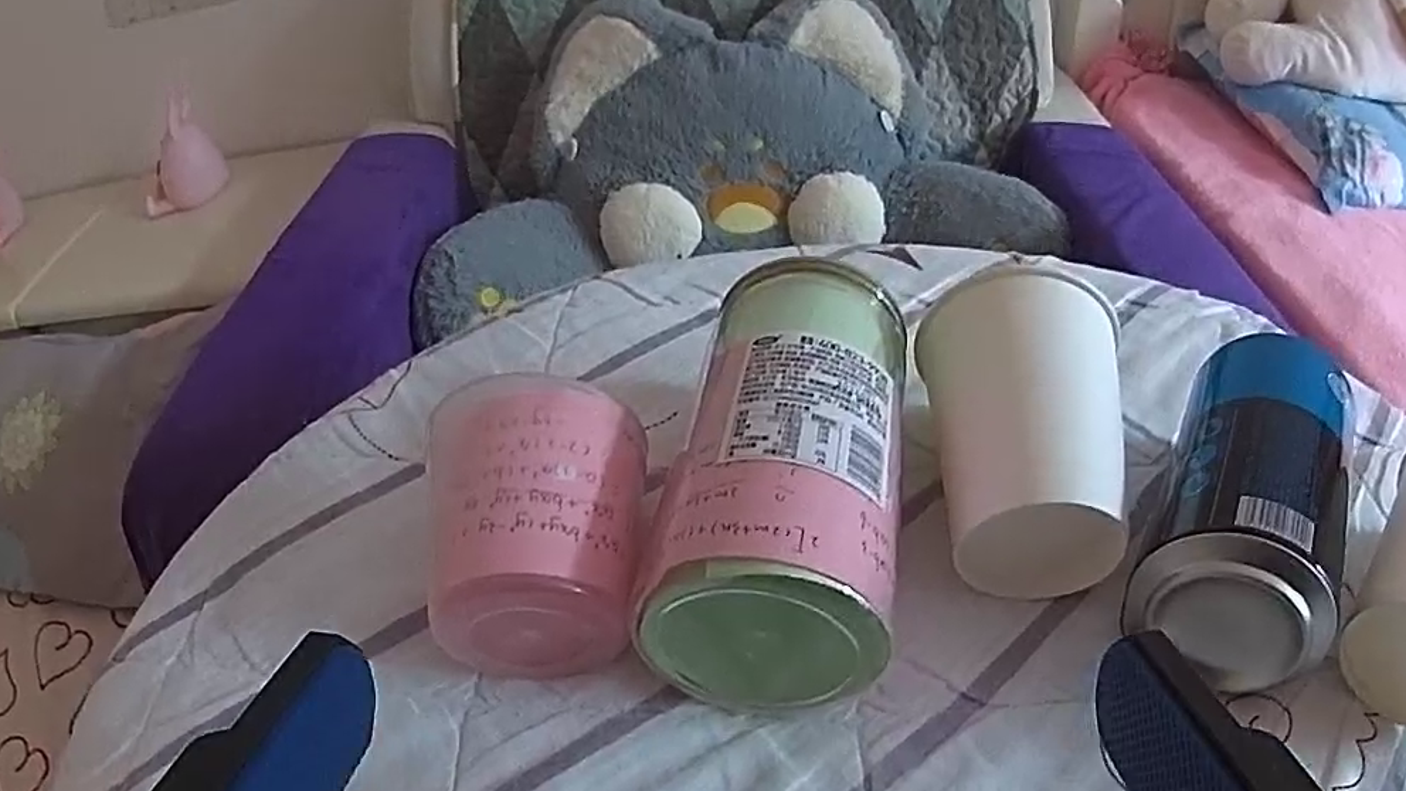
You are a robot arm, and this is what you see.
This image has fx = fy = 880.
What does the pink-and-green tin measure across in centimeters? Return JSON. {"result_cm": 5.9}
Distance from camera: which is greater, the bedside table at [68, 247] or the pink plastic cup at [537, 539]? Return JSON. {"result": "bedside table"}
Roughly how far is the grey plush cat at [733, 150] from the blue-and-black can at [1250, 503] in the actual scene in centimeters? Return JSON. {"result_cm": 67.7}
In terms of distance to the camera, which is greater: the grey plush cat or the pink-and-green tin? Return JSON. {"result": "grey plush cat"}
